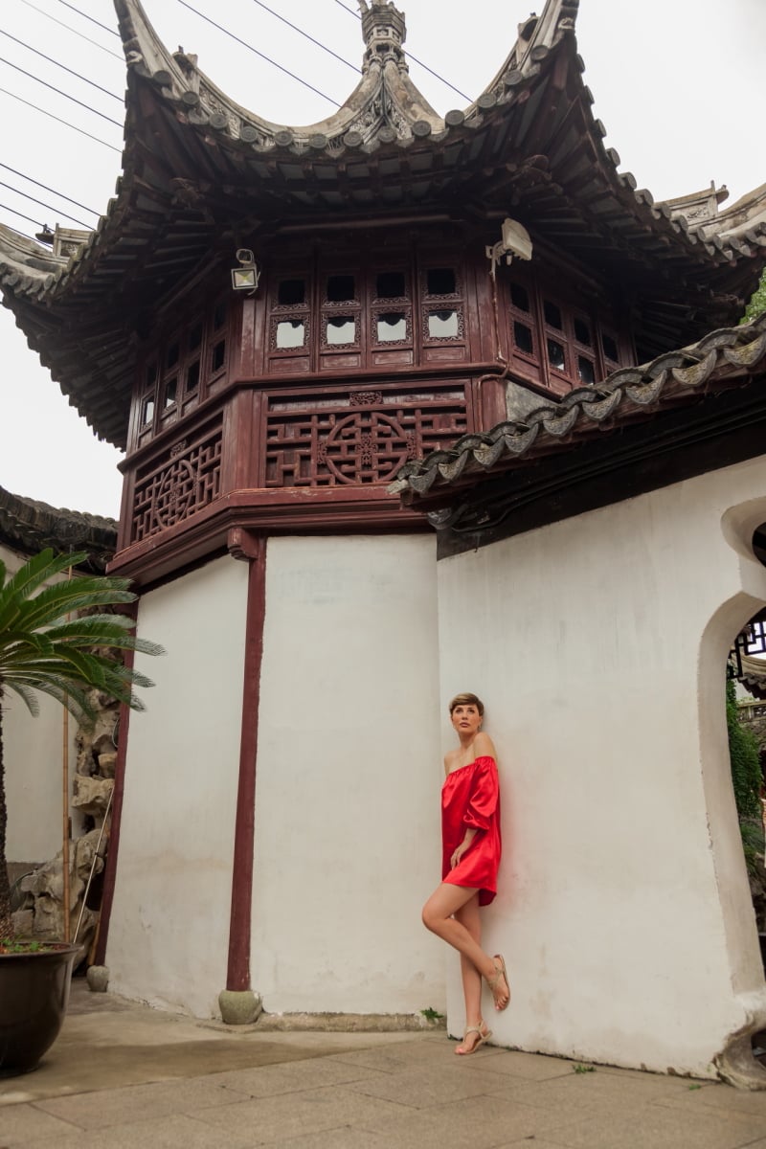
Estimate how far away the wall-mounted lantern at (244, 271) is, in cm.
760.2
